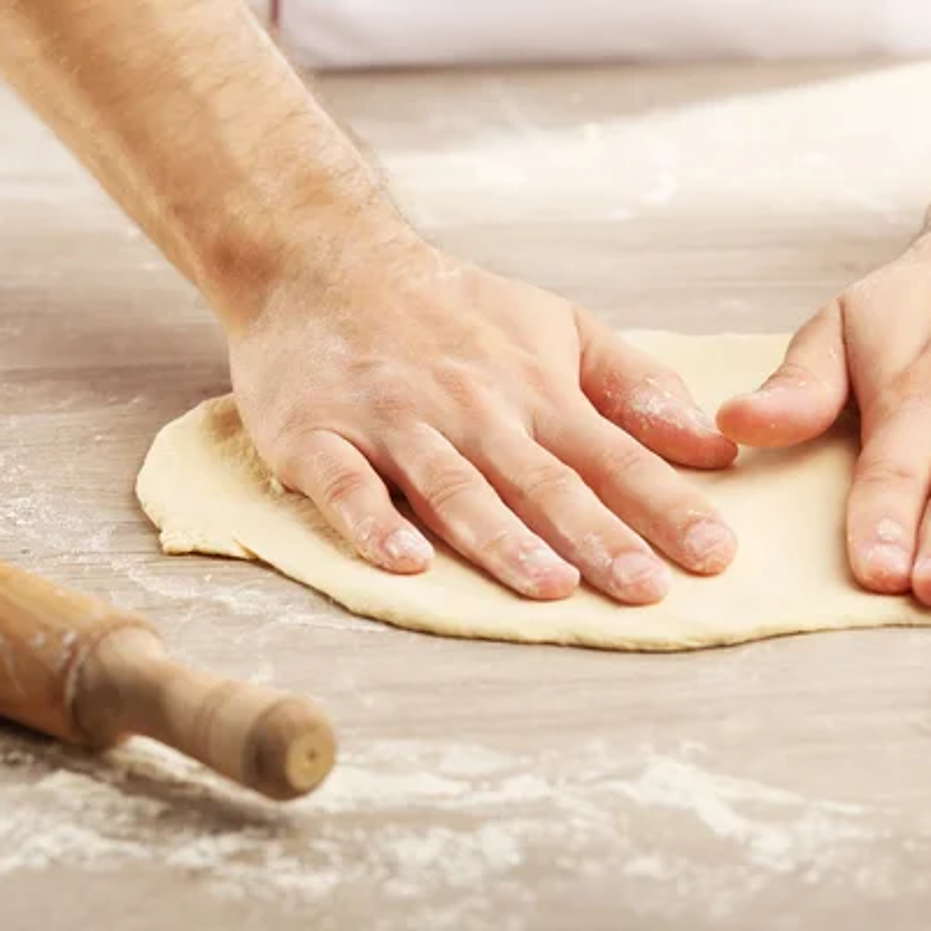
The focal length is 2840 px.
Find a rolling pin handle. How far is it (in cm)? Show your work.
Position in the image: (203, 715)
Opposite edges: (80, 669), (331, 764)
Apparent span = sqrt((331 - 80)^2 + (764 - 669)^2) = 268 px
Real span: about 8.0 cm
Depth = focal length * real span / apparent span = 2840 * 8.0 / 268 = 84.8 cm
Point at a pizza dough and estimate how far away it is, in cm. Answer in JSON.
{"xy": [697, 613], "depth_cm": 96.1}
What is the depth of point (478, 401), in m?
1.039
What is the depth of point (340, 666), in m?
0.951
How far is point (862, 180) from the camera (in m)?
1.416
